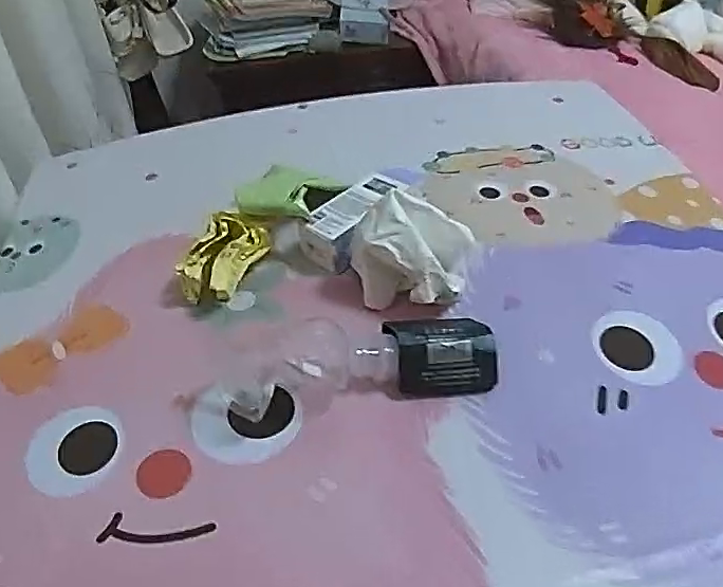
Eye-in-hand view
Query: Is it the point at [471, 88] or the point at [693, 108] that's farther from the camera? Tell me briefly.
Result: The point at [693, 108] is the farther one.
Query: What distance is the point at [38, 209] from the camera at (metres)? Tell me briefly.
Result: Estimated at 0.735 m.
Query: Determine whether the point at [45, 573] or the point at [678, 215] is closer to the camera. Tell me briefly.
Result: Going with the point at [45, 573].
Query: need distance the point at [471, 88] to the point at [693, 108]
Use metres. Tell me briefly.
Result: Just about 0.550 m.
Query: I need the depth offset of the point at [169, 29] relative to the point at [696, 298], please. Use metres. Tell me briefly.
Result: About 0.861 m.
Query: The point at [678, 215] is how far from the point at [45, 573] (metres)? Tell me briefly.
Result: About 0.695 m.
Query: Can you estimate how far the point at [169, 29] is from the point at [38, 209] (metres)? Tell me briefly.
Result: I'd say 0.867 m.
